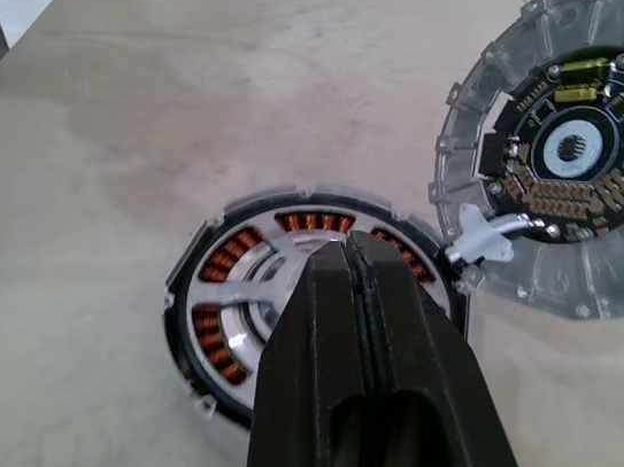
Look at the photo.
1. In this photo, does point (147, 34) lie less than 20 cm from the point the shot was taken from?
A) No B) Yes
A) No
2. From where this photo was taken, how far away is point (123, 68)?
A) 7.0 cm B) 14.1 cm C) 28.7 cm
C) 28.7 cm
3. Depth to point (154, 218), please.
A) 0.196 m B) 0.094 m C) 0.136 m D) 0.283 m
A) 0.196 m
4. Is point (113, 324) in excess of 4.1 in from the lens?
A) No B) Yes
B) Yes
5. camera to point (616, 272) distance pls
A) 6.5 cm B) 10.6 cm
B) 10.6 cm
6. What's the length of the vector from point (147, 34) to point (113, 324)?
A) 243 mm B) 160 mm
A) 243 mm
